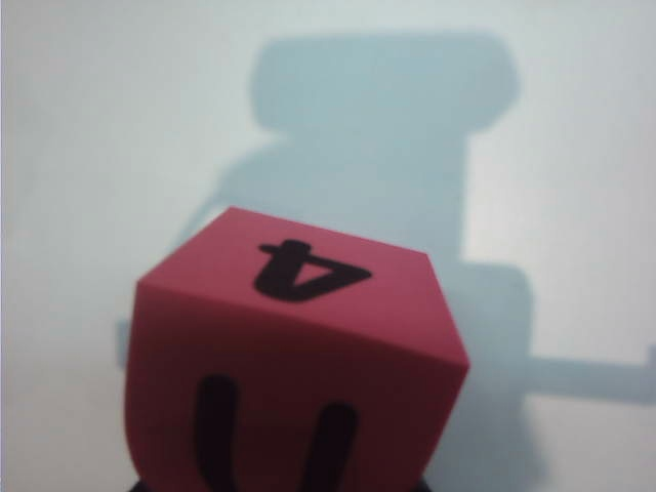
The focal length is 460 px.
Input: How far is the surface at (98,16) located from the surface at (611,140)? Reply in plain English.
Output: The straight-line distance between the surface at (98,16) and the surface at (611,140) is 17.3 centimetres.
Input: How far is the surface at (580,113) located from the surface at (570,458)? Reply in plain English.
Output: The straight-line distance between the surface at (580,113) and the surface at (570,458) is 10.8 centimetres.
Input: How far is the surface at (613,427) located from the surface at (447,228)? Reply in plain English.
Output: The straight-line distance between the surface at (613,427) and the surface at (447,228) is 8.1 centimetres.
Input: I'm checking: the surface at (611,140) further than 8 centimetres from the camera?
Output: Yes
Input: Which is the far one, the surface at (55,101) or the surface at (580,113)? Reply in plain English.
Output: Looking at the surface at (55,101) and the surface at (580,113), the one further back is the surface at (55,101).
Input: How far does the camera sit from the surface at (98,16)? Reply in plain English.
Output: As far as I can tell, the surface at (98,16) is 16.3 centimetres from the camera.
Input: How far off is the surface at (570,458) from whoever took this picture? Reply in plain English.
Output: The range from the camera to the surface at (570,458) is 15.1 centimetres.
